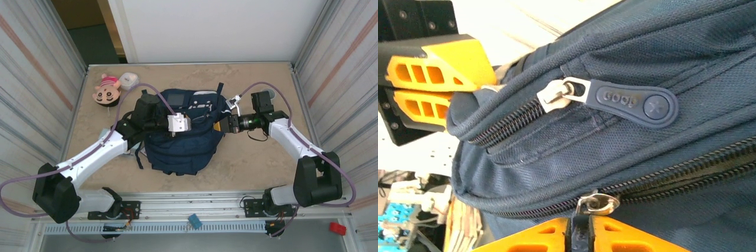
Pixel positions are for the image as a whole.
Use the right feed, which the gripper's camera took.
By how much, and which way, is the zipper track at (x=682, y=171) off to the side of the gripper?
Right 4.1 cm
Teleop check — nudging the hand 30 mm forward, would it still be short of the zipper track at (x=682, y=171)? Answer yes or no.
No
